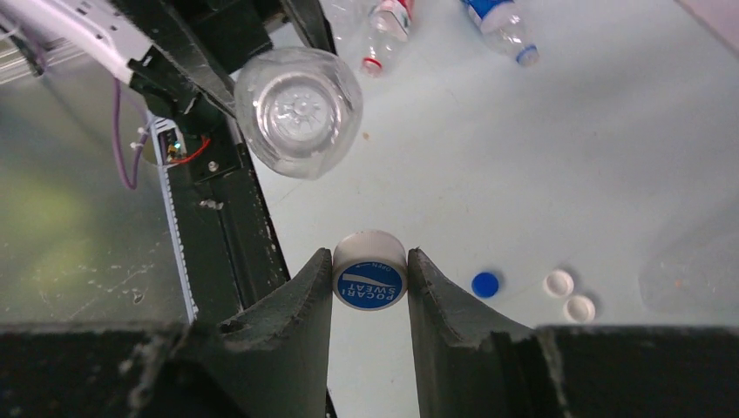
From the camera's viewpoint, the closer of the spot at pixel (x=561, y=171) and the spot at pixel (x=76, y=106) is the spot at pixel (x=561, y=171).
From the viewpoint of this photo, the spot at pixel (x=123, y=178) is 55.1 cm away.
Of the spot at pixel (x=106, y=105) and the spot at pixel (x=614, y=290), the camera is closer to the spot at pixel (x=614, y=290).
